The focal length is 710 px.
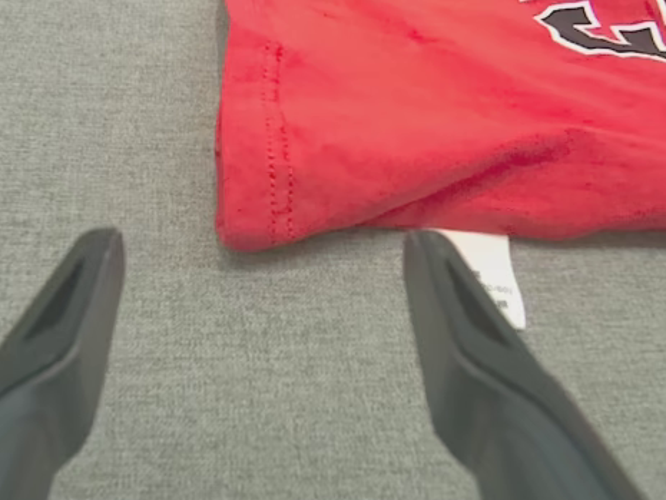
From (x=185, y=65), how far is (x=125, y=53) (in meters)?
0.02

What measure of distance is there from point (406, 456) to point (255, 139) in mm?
88

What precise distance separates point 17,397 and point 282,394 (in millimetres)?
104

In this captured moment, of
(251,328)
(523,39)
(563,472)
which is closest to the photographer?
(563,472)

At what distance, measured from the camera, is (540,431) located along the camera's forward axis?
0.247 feet

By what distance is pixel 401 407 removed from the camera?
17.6cm

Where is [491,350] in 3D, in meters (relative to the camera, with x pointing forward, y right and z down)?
(0.084, 0.018, 0.011)

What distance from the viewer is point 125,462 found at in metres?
0.15

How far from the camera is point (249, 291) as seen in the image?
18.8 cm

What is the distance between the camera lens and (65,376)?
0.251 feet

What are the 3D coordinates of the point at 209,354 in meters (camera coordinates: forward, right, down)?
(0.174, -0.030, 0.026)

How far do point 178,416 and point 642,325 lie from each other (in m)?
0.13

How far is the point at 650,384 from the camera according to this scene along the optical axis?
0.19 m

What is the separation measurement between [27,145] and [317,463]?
0.13 metres

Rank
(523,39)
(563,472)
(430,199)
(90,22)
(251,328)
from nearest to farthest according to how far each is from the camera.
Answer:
(563,472) → (251,328) → (430,199) → (90,22) → (523,39)

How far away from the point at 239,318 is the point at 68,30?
14.4 cm

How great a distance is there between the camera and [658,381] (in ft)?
0.64

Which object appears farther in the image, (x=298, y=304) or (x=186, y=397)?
(x=298, y=304)

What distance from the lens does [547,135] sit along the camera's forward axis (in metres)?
0.21

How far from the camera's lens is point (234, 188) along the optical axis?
182 mm

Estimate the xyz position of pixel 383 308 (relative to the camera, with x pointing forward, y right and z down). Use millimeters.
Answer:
(192, 14, 15)

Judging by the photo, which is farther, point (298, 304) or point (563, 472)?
point (298, 304)
